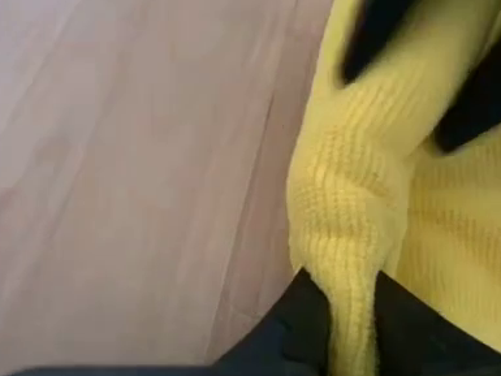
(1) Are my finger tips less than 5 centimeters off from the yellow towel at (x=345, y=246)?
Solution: yes
